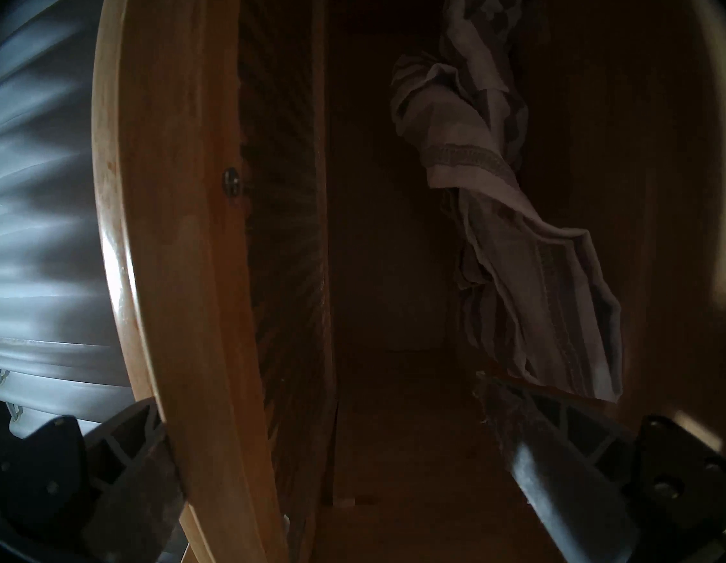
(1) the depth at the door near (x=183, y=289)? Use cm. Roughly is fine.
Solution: 6 cm
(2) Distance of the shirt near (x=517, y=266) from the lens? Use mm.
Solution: 154 mm
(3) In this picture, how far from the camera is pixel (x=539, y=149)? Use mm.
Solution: 187 mm
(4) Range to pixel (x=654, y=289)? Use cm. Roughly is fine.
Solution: 11 cm
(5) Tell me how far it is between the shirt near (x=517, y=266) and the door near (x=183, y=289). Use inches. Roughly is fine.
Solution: 6 in
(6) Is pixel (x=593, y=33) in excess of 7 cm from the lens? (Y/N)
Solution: Y
